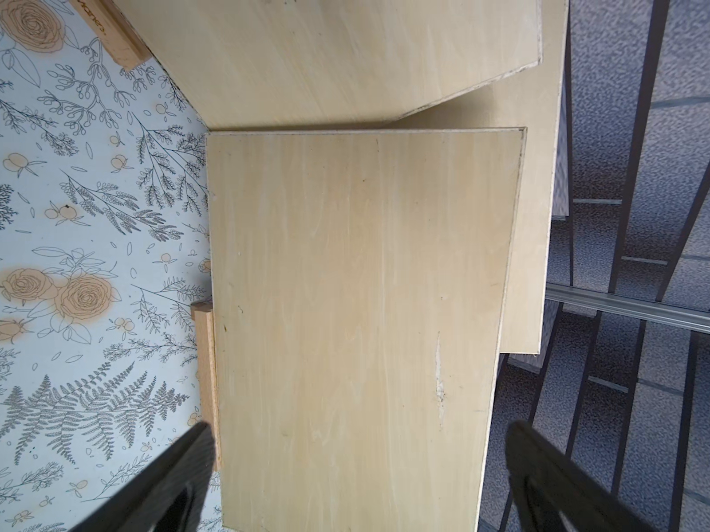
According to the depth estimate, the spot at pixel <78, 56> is 266 mm from the camera.
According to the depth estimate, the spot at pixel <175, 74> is 272 mm from the camera.
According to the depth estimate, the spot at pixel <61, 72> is 260 mm from the camera.
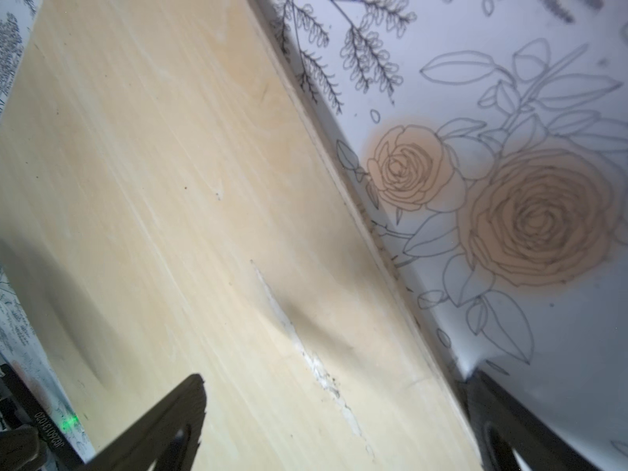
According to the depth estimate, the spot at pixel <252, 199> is 116 mm from the camera.
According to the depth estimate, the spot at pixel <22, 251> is 242 mm from the camera.
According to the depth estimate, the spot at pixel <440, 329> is 90 mm from the camera.
